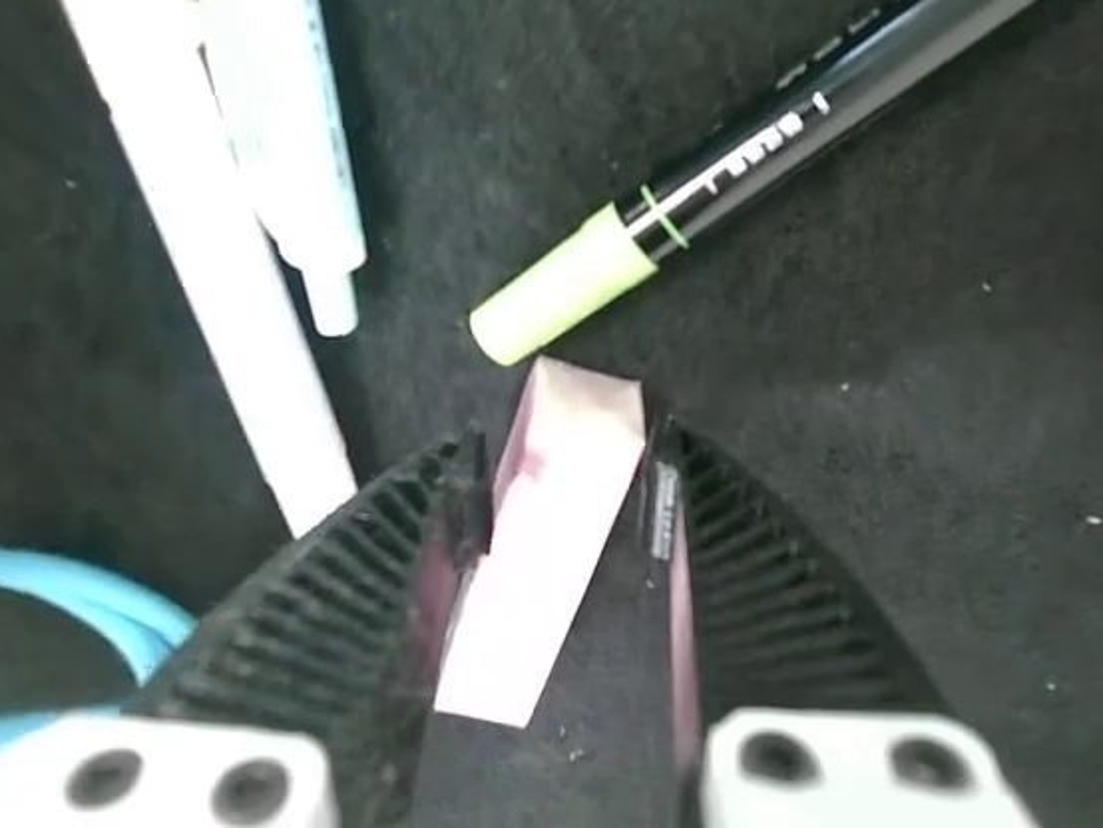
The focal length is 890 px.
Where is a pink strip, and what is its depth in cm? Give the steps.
Location: (548, 570)
Opposite edges: (492, 533), (597, 565)
Size in the image = √((597 − 492)² + (565 − 533)²) = 110 px
Real size ≈ 1.7 cm
Distance from the camera = focal length × real size ÷ size in the image = 890 × 1.7 ÷ 110 = 13.8 cm
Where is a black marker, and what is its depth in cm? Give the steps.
Location: (865, 94)
Opposite edges: (806, 60), (854, 129)
Size in the image = √((854 − 806)² + (129 − 60)²) = 84 px
Real size ≈ 1.0 cm
Distance from the camera = focal length × real size ÷ size in the image = 890 × 1.0 ÷ 84 = 10.6 cm
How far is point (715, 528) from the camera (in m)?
0.110
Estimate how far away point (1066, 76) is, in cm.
11.4
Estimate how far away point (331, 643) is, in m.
0.092
